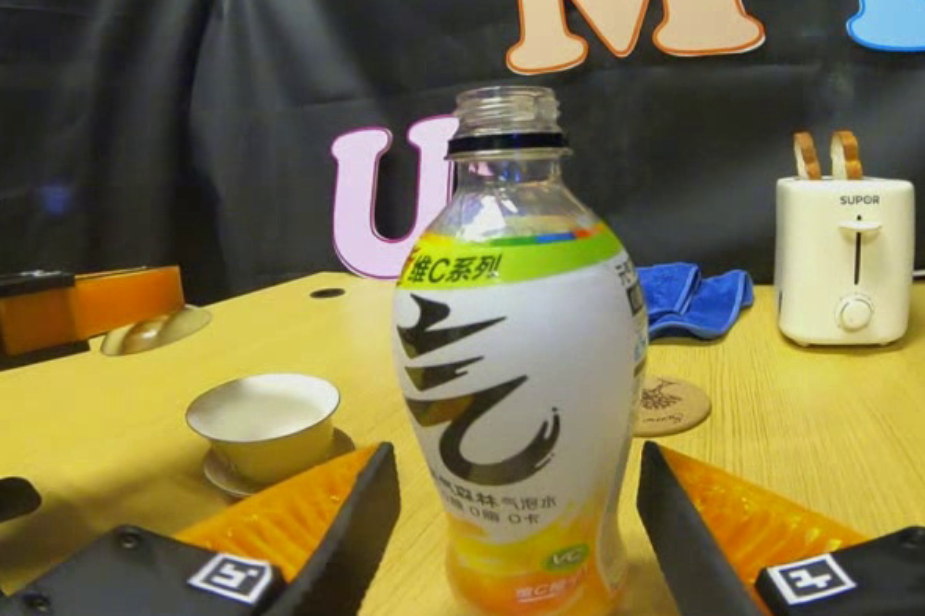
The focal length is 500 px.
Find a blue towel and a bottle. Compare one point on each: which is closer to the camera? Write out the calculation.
Blue towel: pixel (710, 304), depth ≈ 57.2 cm
Bottle: pixel (516, 292), depth ≈ 10.0 cm
Compare the depths: 10.0 < 57.2
Closer: bottle
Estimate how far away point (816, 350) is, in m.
0.42
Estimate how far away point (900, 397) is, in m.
0.30
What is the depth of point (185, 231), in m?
0.88
